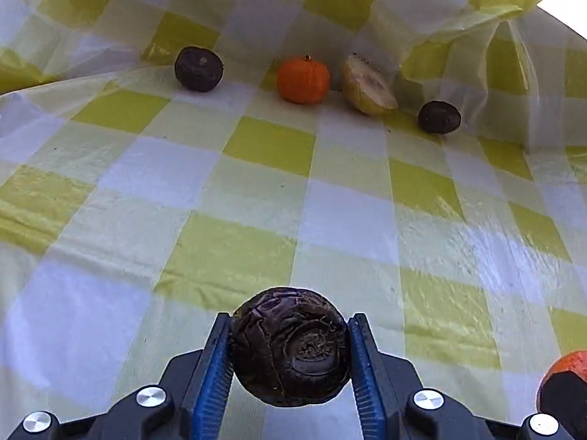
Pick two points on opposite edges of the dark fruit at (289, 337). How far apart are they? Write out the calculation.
Actual size ≈ 3.5 cm
Edge pixels: (289, 287), (289, 406)
Size in pixels = 406 - 287 = 119 px
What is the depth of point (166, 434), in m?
0.07
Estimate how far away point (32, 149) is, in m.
0.20
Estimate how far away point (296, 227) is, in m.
0.21
